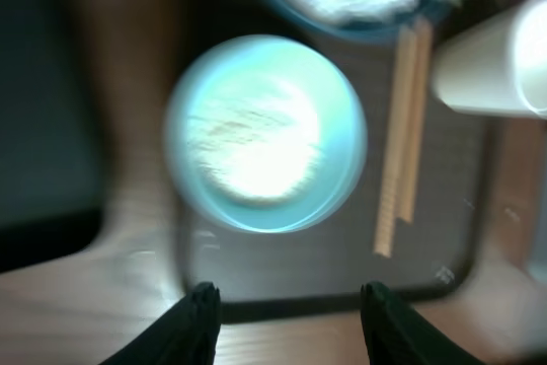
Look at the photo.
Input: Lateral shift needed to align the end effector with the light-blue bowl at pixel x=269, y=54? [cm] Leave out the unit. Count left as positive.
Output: 1.0
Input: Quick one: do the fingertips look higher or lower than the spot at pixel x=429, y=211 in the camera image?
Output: lower
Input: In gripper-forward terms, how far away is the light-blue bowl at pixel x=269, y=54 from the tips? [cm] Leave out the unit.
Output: 14.9
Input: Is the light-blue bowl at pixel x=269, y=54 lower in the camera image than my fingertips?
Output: no
